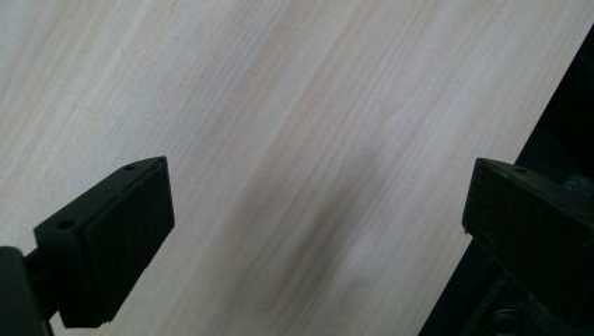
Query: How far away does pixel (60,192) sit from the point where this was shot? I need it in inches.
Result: 5 in
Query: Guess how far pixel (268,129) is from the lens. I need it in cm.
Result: 14 cm
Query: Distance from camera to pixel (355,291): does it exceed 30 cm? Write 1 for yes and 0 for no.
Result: 0
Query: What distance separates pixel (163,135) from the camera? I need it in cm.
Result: 14 cm
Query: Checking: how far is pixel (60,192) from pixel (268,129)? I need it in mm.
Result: 98 mm
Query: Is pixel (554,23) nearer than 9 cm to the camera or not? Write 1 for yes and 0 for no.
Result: 0
